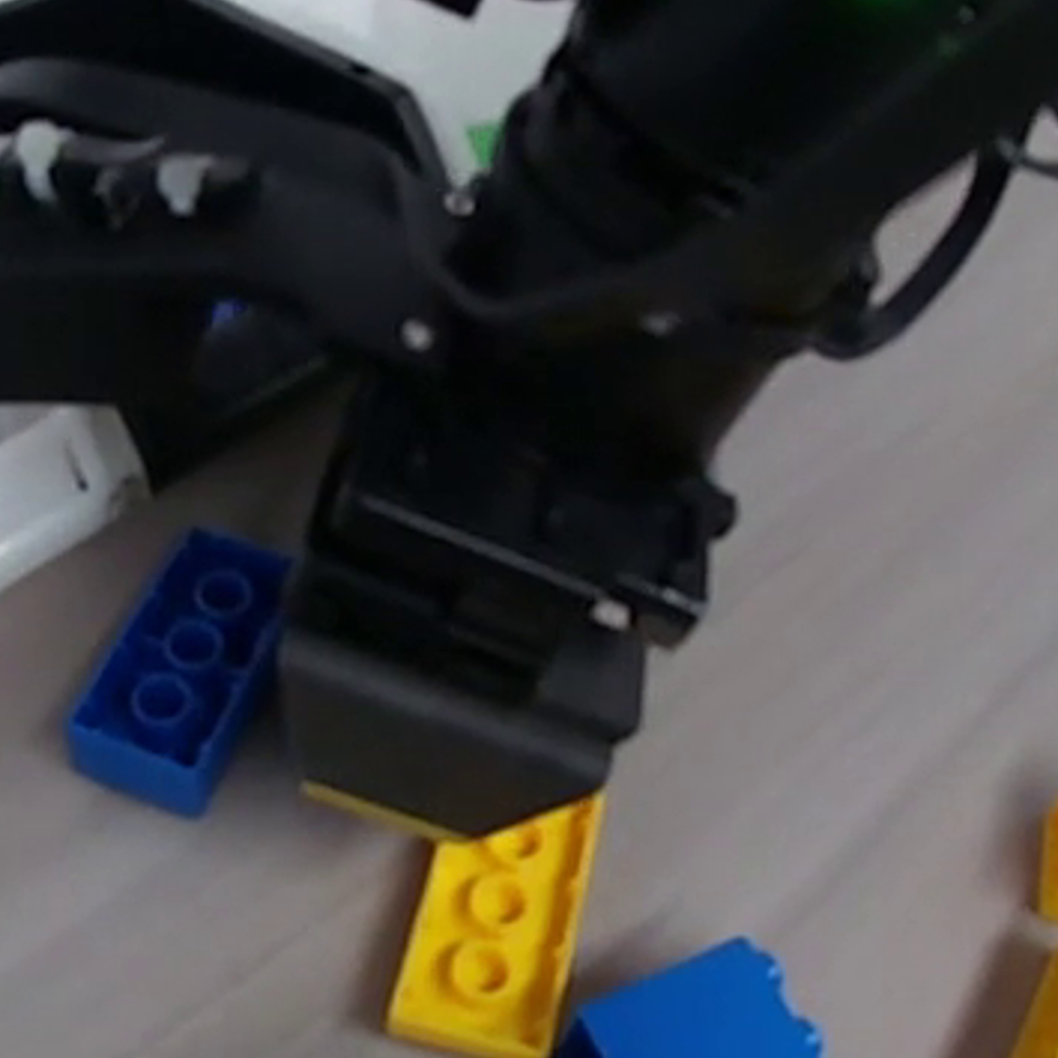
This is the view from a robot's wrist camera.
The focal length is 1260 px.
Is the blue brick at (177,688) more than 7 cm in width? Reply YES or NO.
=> NO
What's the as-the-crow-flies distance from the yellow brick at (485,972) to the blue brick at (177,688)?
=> about 8.9 cm
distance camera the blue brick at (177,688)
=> about 27.0 cm
